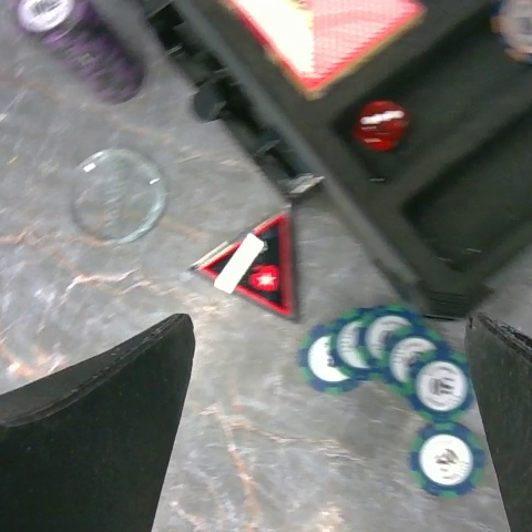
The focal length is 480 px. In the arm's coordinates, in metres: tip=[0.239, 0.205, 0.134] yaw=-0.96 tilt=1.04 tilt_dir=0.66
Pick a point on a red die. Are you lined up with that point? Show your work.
Red die: pixel (379, 124)
Spot straight below the gripper: (346, 330)
Offset right in the picture ≈ 0.019 m
Offset up in the picture ≈ 0.094 m
Picture right, in the arm's axes = (cos(yaw), sin(yaw)) = (cos(-0.96), sin(-0.96)) = (0.574, -0.819)
Picture up, in the arm's axes = (-sin(yaw), cos(yaw)) = (0.819, 0.574)
Move = offset right · picture right + offset up · picture up = 0.019 · (0.574, -0.819) + 0.094 · (0.819, 0.574) = (0.088, 0.038) m
Target = tip + move = (0.239, 0.205) + (0.088, 0.038) = (0.327, 0.243) m
Distance to move = √(0.088² + 0.038²) = 0.096 m
Lined up (within 0.02 m)? 0.096 ≥ 0.02, so no
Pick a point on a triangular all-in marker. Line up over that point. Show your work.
Triangular all-in marker: pixel (248, 268)
Spot straight below the gripper: (346, 330)
Offset right in the picture ≈ -0.056 m
Offset up in the picture ≈ 0.035 m
Picture right, in the arm's axes = (cos(yaw), sin(yaw)) = (cos(-0.96), sin(-0.96)) = (0.574, -0.819)
Picture up, in the arm's axes = (-sin(yaw), cos(yaw)) = (0.819, 0.574)
Move = offset right · picture right + offset up · picture up = -0.056 · (0.574, -0.819) + 0.035 · (0.819, 0.574) = (-0.003, 0.066) m
Target = tip + move = (0.239, 0.205) + (-0.003, 0.066) = (0.236, 0.271) m
Distance to move = √((-0.003)² + 0.066²) = 0.066 m
Lined up before the move (within 0.02 m)? 0.066 ≥ 0.02, so no
